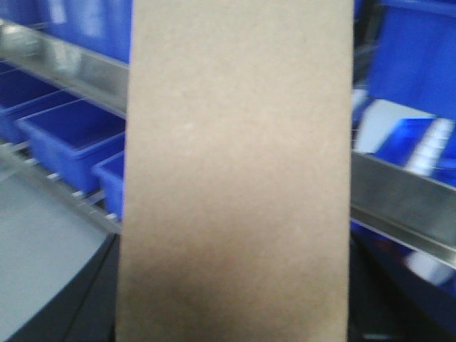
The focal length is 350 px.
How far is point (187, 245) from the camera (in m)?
0.080
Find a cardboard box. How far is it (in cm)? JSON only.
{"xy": [235, 172], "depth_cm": 8.2}
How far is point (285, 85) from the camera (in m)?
0.083
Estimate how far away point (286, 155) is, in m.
0.082
